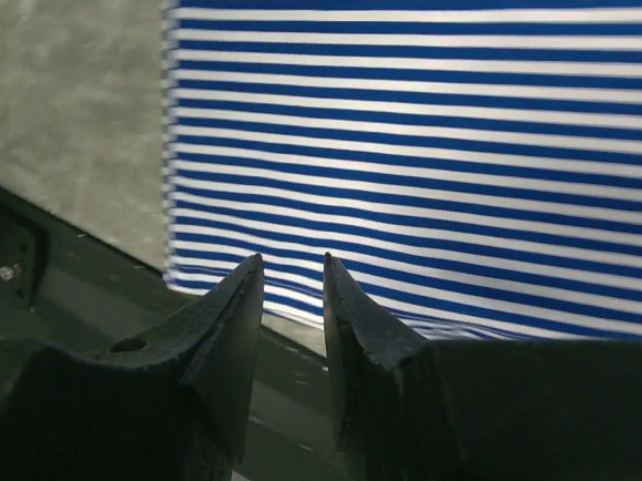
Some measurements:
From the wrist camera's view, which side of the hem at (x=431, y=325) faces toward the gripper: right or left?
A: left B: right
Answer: A
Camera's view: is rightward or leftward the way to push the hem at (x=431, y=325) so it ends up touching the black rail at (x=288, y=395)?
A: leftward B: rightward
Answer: A
